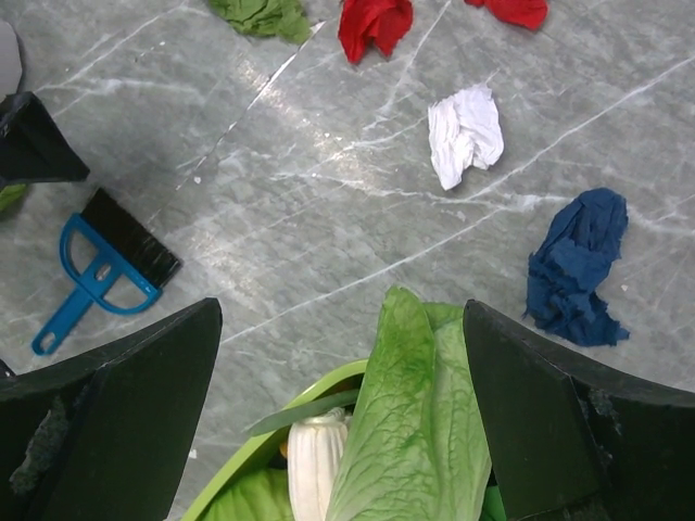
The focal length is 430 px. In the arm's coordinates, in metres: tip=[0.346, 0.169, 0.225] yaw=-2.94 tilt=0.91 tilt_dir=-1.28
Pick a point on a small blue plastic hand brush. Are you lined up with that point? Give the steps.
Small blue plastic hand brush: at (128, 252)
Spot straight below the gripper: (379, 286)
Error right in the picture ≈ -0.225 m
Error up in the picture ≈ 0.030 m
Picture right, in the arm's axes = (cos(yaw), sin(yaw)) = (cos(-2.94), sin(-2.94)) = (-0.980, -0.200)
Picture up, in the arm's axes = (-sin(yaw), cos(yaw)) = (0.200, -0.980)
Move = error right × picture right + error up × picture up = -0.225 × (-0.980, -0.200) + 0.030 × (0.200, -0.980) = (0.227, 0.016) m
Target = tip + move = (0.346, 0.169) + (0.227, 0.016) = (0.573, 0.185) m
Distance to move = √(0.227² + 0.016²) = 0.228 m
Lined up (within 0.02 m)? 0.228 ≥ 0.02, so no
